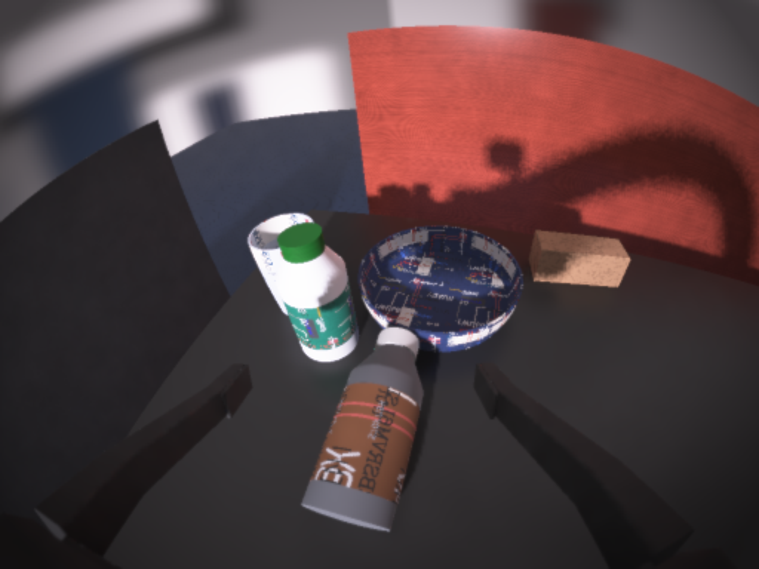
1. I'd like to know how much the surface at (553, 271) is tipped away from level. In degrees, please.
Roughly 90 degrees.
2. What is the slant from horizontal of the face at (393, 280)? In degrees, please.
Roughly 0 degrees.
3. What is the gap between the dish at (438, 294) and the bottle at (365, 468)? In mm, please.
Roughly 5 millimeters.
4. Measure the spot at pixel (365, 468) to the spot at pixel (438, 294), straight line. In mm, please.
Roughly 183 millimeters.
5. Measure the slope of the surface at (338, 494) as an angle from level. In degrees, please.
Roughly 4 degrees.
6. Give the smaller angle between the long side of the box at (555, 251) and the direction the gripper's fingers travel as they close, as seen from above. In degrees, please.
Roughly 12 degrees.
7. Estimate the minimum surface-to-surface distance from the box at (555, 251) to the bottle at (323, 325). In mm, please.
Roughly 181 millimeters.
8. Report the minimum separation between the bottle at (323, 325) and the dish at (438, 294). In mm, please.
Roughly 10 millimeters.
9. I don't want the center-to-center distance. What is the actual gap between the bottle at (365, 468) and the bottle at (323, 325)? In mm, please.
Roughly 25 millimeters.
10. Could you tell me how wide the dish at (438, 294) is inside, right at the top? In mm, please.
Roughly 141 millimeters.
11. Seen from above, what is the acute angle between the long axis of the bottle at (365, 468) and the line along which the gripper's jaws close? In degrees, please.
Roughly 75 degrees.
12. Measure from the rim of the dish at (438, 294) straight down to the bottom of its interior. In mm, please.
Roughly 28 millimeters.
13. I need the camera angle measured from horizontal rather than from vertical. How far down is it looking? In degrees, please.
Roughly 42 degrees.
